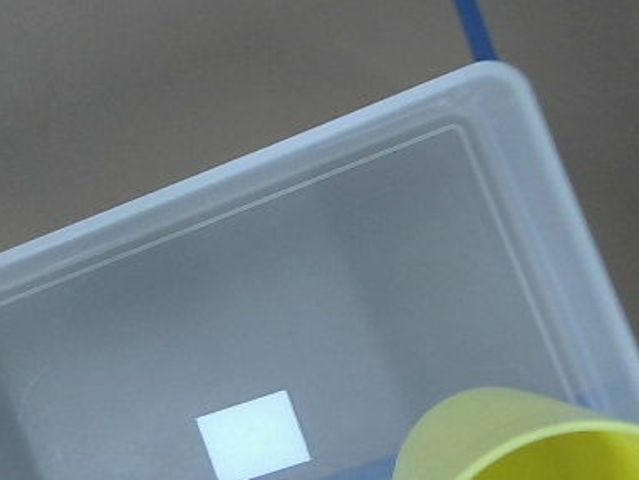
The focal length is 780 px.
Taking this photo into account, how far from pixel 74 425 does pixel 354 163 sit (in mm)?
183

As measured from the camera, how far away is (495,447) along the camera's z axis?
0.617 ft

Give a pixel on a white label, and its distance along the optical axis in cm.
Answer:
[255,437], 37.5 cm

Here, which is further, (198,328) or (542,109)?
(198,328)

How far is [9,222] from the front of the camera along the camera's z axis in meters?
0.376

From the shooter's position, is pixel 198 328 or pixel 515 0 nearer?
pixel 515 0

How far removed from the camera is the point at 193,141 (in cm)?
36.4

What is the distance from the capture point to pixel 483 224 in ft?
1.166

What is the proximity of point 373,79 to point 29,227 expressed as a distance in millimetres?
177

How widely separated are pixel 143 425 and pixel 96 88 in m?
0.161

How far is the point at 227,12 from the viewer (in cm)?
35.6

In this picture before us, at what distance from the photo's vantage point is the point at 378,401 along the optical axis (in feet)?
1.210

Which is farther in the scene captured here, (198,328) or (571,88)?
(198,328)

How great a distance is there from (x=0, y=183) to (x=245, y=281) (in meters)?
0.125

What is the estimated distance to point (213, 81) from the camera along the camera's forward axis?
0.360 meters

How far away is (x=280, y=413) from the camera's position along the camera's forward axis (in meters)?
0.373

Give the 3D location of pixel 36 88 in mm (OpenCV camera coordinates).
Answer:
(-133, -71, 368)

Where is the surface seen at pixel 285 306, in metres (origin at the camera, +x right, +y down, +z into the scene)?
(-0.016, 0.031, 0.368)

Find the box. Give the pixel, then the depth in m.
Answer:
(143,356), 0.376 m
